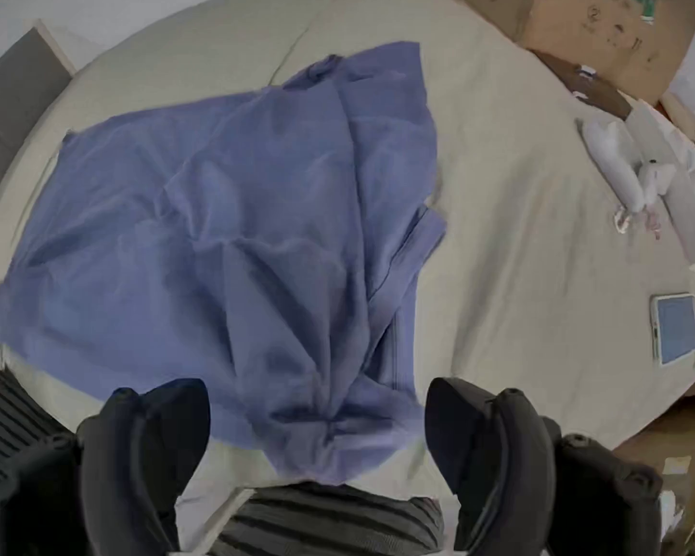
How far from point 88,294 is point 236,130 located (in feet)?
0.825

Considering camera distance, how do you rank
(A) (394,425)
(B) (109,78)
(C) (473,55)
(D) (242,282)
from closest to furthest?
(A) (394,425) < (D) (242,282) < (C) (473,55) < (B) (109,78)

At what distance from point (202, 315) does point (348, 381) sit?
0.124 meters

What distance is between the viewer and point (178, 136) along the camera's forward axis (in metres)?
0.231

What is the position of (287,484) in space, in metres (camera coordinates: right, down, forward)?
(-0.035, 0.138, 0.146)

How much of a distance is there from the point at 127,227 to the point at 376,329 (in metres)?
0.279

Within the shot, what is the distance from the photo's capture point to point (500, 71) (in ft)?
0.907

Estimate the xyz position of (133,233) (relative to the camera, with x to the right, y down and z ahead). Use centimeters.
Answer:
(-22.5, -4.5, 22.6)

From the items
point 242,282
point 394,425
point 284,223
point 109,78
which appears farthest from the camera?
point 109,78

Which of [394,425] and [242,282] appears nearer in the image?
[394,425]

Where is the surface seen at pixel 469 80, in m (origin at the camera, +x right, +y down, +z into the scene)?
(0.162, -0.243, 0.264)

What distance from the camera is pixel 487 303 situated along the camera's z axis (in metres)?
0.183

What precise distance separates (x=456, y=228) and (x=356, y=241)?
81 millimetres

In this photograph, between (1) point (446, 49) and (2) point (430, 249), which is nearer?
(2) point (430, 249)

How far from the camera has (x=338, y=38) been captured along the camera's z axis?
30.3 cm

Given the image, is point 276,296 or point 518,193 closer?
point 276,296

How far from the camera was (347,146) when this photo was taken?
0.218 metres

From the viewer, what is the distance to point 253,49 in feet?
1.001

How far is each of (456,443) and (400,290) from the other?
106 mm

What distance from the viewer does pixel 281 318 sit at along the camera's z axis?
0.178 m

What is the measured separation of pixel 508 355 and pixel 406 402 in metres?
0.080

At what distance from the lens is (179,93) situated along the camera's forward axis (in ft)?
0.922

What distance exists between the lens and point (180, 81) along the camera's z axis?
11.58 inches
